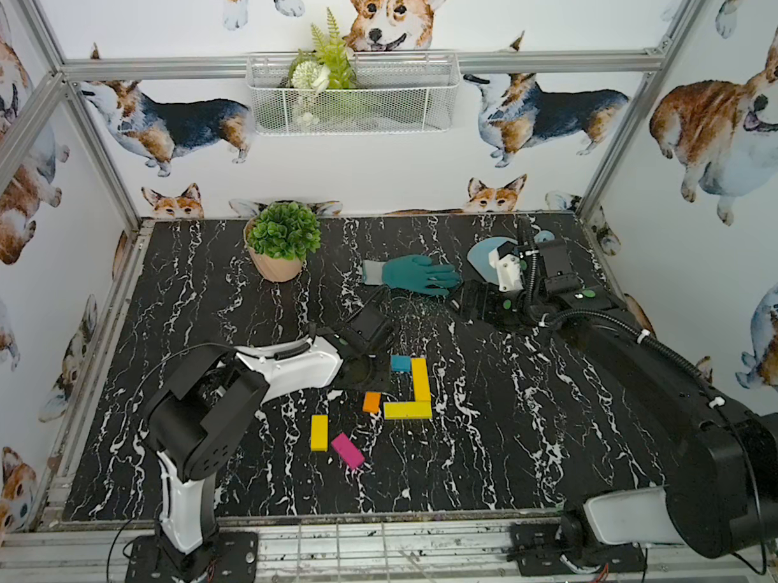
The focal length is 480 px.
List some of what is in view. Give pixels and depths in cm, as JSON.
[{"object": "small yellow block", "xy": [318, 423], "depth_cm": 88.6}, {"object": "magenta block", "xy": [346, 448], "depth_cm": 86.0}, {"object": "white wire basket", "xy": [393, 92], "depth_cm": 86.0}, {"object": "green potted plant", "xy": [279, 237], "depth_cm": 97.7}, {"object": "fern and white flower", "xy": [322, 77], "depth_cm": 83.1}, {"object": "teal rubber glove", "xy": [420, 272], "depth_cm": 111.4}]
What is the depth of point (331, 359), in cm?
65.2
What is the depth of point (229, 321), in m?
1.042
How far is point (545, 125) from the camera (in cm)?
108.2
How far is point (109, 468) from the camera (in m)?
0.846
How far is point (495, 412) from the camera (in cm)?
90.3
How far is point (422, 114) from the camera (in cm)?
90.2
